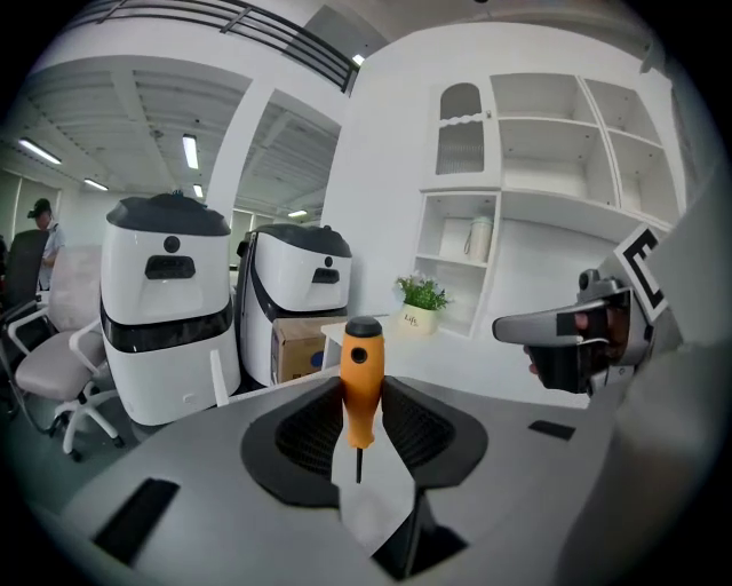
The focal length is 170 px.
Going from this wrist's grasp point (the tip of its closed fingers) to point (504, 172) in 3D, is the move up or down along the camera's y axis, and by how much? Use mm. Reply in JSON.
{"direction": "up", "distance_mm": 462}

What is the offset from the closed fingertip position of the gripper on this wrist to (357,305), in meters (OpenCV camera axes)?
(-0.047, 0.029, 1.072)

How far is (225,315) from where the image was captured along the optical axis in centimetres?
60.9

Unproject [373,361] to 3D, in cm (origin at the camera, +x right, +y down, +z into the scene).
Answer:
(0.6, 3.9, 9.4)

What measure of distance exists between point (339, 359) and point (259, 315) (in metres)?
0.502

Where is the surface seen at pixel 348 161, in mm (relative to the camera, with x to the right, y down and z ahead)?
(-130, -1154, 1301)

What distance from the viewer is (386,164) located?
1.014 meters

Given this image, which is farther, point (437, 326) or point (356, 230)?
point (356, 230)

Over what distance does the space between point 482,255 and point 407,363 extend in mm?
513

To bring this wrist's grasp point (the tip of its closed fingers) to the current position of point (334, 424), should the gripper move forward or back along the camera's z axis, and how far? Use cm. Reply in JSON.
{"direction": "back", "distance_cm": 2.3}

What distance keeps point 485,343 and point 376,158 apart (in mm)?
1325

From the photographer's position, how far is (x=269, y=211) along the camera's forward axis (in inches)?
180.51

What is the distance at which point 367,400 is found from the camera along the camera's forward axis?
96 millimetres

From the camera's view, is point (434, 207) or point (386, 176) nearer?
point (434, 207)

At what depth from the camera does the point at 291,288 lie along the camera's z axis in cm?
73.1

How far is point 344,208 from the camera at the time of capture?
1.309 m

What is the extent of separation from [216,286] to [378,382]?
0.726 metres

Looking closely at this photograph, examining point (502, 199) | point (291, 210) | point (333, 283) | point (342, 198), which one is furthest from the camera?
point (291, 210)

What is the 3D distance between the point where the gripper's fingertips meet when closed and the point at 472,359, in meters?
0.397

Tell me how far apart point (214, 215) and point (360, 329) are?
2.501 ft

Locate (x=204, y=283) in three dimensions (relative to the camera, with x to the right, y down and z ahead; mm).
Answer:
(-568, -35, 488)

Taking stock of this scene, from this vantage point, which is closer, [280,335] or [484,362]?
[484,362]

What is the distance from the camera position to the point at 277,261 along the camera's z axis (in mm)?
715

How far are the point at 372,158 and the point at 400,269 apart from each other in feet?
2.967

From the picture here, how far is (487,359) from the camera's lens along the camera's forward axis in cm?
38.4

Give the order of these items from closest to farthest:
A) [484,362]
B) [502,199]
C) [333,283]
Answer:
[484,362] → [502,199] → [333,283]

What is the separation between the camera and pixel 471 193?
0.479m
